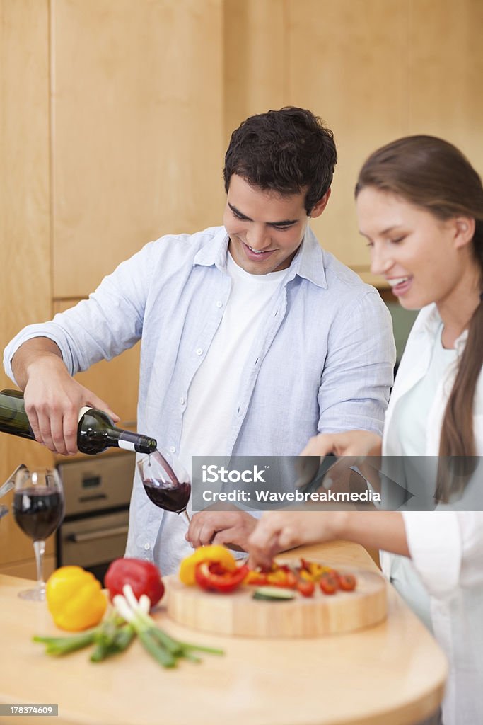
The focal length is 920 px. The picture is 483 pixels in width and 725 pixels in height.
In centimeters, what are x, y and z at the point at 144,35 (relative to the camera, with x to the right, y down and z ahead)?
(-29, -98, 276)

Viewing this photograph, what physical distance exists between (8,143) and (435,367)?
162cm

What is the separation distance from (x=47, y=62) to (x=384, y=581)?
1.87m

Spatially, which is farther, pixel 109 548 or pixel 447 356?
pixel 109 548

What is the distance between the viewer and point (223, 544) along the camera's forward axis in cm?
149

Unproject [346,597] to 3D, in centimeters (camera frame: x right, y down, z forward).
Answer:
(13, 29, 114)

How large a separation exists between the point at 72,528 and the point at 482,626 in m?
1.72

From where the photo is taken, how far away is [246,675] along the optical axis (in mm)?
1021

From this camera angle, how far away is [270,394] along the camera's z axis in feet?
5.95

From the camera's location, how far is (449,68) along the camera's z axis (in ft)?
12.6

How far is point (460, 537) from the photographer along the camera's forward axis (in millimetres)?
1142

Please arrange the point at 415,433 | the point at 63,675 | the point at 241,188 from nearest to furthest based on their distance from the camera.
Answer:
the point at 63,675, the point at 415,433, the point at 241,188

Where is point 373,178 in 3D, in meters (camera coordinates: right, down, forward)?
(0.17, -0.23, 1.18)

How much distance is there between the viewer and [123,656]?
1.07 m

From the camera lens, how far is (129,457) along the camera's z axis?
290cm

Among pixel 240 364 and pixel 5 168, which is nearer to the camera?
pixel 240 364

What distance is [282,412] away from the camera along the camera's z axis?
71.4 inches

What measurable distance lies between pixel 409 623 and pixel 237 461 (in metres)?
0.68

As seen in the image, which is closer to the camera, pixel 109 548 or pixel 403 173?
pixel 403 173

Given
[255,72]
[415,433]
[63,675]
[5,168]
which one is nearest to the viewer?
[63,675]

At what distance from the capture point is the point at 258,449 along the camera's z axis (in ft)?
5.95

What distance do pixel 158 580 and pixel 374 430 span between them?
625 mm

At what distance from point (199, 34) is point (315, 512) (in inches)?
82.3
